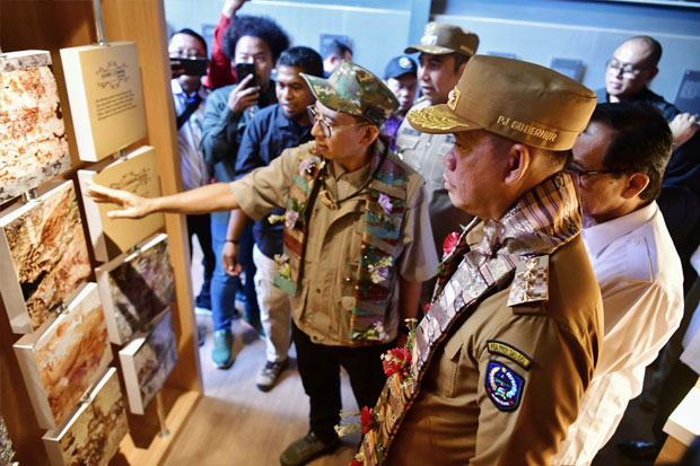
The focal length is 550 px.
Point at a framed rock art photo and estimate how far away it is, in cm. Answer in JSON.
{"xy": [66, 358], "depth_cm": 118.2}
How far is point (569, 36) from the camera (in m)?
2.538
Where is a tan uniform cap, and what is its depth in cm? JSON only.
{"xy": [512, 105], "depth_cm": 86.7}
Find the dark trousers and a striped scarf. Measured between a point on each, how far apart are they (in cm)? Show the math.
Dark trousers: at (329, 379), depth ≈ 161.3 cm
Striped scarf: at (475, 283), depth ≈ 92.0 cm
Gap across the image ≈ 44.2 cm
Depth gap = 161.3 - 92.0 = 69.3 cm
Distance = sqrt(gap across the image^2 + depth gap^2) = sqrt(44.2^2 + 69.3^2) = 82.2 cm
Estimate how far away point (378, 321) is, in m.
1.399
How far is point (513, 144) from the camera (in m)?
0.883
